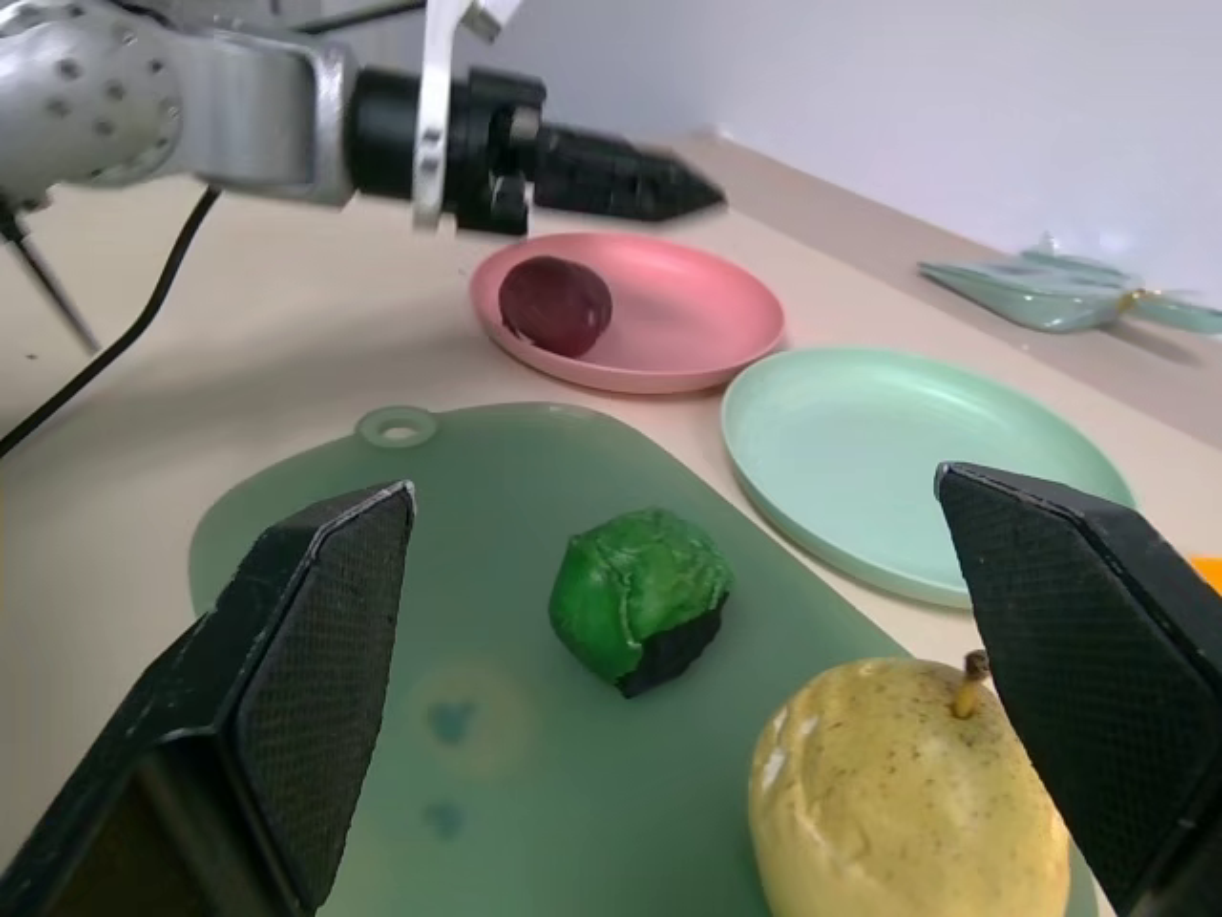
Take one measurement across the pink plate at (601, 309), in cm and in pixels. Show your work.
Real size ≈ 19.1 cm
Endpoints: (469, 287), (780, 339)
Apparent size = √((780 - 469)² + (339 - 287)²) = 315 px
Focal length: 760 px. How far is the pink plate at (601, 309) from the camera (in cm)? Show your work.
Distance from the camera = focal length × real size / apparent size = 760 × 19.1 / 315 = 46.1 cm
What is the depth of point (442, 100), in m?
0.284
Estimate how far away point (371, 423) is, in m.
0.360
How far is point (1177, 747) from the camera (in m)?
0.060
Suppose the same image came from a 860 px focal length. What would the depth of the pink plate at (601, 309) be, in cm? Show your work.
Distance from the camera = focal length × real size / apparent size = 860 × 19.1 / 315 = 52.1 cm
